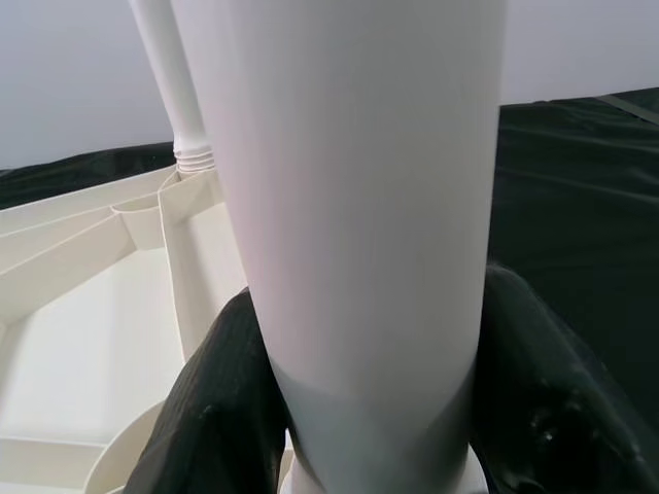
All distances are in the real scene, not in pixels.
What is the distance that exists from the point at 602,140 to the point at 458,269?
21.35 inches

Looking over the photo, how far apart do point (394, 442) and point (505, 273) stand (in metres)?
0.033

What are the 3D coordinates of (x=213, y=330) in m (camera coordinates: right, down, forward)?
(-0.019, 0.014, 0.068)

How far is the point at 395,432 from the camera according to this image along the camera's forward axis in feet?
0.201

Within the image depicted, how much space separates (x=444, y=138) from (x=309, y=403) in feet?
0.138

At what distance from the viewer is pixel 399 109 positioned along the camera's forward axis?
4.9 centimetres

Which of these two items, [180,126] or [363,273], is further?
[180,126]

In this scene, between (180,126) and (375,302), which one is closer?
(375,302)

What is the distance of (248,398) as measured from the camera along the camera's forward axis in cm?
5.7

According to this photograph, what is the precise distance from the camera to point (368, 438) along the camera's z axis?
0.062 meters

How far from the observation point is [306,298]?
54 millimetres

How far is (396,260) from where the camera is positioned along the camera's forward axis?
0.171ft

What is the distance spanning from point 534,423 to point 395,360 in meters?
0.021

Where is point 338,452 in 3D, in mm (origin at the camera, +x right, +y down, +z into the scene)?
(1, 33, 65)

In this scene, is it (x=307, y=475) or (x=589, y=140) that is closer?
(x=307, y=475)

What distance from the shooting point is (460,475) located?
7.1cm

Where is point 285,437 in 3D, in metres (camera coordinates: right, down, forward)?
(-0.007, 0.033, 0.069)

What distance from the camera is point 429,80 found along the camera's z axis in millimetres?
48

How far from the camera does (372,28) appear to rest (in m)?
0.044

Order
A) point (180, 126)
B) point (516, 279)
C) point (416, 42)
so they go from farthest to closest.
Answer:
point (180, 126)
point (516, 279)
point (416, 42)

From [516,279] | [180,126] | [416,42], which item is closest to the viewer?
[416,42]

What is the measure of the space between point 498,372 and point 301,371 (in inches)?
1.13
